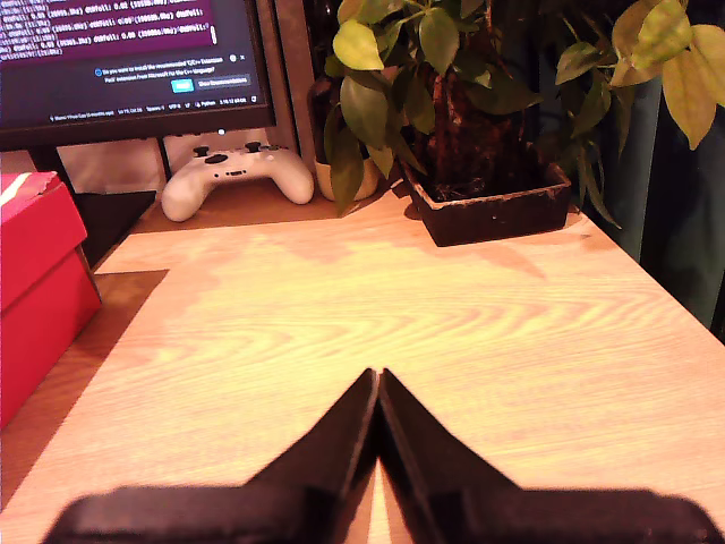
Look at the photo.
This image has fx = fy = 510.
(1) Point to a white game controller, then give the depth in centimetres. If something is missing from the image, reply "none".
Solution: <237, 175>, 55 centimetres
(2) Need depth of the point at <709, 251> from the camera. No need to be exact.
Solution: 58 centimetres
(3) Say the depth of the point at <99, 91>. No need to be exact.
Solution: 41 centimetres
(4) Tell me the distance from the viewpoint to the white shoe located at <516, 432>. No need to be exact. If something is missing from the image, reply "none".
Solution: none
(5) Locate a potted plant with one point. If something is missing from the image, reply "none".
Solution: <476, 124>
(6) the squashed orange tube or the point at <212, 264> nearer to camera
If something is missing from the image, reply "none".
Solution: none
